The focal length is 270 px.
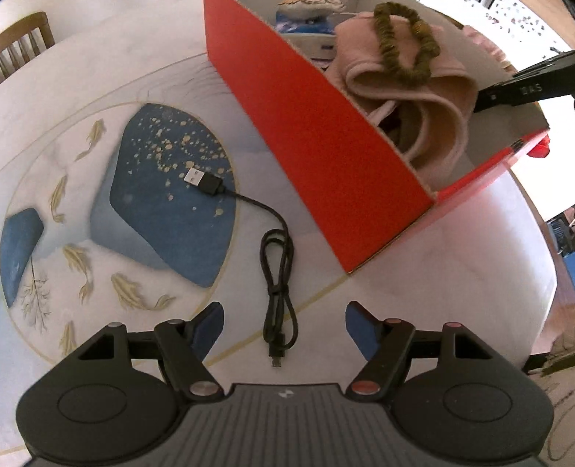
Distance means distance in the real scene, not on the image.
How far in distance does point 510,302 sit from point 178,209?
30.7 cm

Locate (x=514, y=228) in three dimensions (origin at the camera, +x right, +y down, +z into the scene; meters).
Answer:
(0.255, -0.008, 0.230)

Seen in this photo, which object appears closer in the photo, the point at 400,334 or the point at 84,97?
the point at 400,334

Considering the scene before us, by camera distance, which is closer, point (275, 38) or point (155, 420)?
point (155, 420)

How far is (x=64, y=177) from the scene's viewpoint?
0.184 meters

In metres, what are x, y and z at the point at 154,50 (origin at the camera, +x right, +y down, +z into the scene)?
(-0.168, -0.235, 0.261)

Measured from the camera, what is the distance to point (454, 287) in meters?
0.193

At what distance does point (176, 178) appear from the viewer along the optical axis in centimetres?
19.6

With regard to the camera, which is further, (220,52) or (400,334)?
(220,52)

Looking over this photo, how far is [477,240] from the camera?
21.4cm

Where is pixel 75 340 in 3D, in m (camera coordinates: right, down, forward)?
(-0.150, 0.075, 0.140)

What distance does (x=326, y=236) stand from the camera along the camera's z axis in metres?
0.187

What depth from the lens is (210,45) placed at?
226 mm

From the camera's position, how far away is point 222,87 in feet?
0.784

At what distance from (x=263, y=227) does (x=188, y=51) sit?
0.248 metres

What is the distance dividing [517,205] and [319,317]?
283 mm

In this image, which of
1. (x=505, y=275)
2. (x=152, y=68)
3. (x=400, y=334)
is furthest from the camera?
(x=152, y=68)

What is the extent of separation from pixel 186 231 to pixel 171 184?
0.042 meters

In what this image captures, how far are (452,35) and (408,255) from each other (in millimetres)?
231

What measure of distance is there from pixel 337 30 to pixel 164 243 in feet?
0.617

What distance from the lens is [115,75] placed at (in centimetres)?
23.8

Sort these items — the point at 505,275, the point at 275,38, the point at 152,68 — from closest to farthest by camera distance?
the point at 275,38, the point at 505,275, the point at 152,68

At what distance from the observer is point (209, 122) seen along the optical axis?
0.721ft
